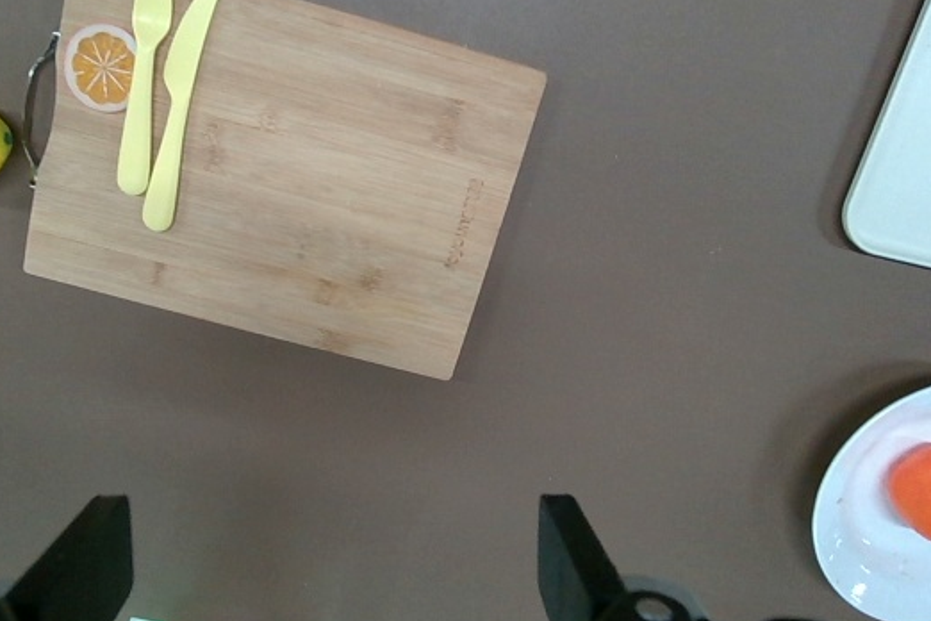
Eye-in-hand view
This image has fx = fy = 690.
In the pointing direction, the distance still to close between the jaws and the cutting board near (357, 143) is 0.330 meters.
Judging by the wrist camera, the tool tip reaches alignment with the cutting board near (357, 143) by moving up.
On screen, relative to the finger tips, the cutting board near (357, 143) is higher.
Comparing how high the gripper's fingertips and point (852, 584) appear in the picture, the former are higher.
